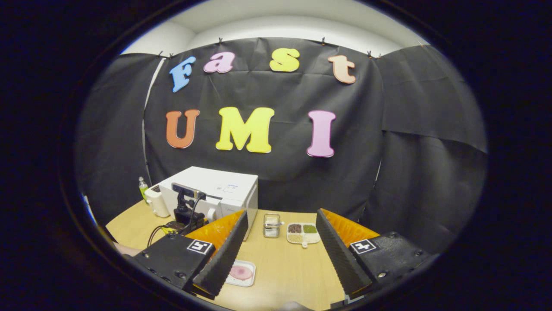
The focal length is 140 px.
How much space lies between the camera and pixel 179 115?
0.704 m

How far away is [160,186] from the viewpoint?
1.415ft

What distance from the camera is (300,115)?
0.733 m

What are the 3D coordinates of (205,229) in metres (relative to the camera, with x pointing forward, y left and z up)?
(0.095, 0.063, -0.070)

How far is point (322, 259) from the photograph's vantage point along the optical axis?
1.264 ft

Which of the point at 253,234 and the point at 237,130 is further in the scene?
the point at 237,130

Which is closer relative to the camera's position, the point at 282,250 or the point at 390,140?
the point at 282,250

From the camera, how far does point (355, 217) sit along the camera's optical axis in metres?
0.850

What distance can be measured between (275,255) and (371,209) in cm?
72.6

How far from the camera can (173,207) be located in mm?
458

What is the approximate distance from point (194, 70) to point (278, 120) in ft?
2.428

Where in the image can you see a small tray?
(240, 272)

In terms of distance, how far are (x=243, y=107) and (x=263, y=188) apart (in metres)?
0.580

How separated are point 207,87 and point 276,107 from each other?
48.7 cm

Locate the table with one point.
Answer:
[284,272]

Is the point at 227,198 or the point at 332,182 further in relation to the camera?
the point at 332,182

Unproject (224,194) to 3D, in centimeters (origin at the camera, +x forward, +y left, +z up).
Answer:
(47.7, 19.7, -14.9)

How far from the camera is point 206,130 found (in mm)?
749

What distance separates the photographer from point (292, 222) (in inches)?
25.86
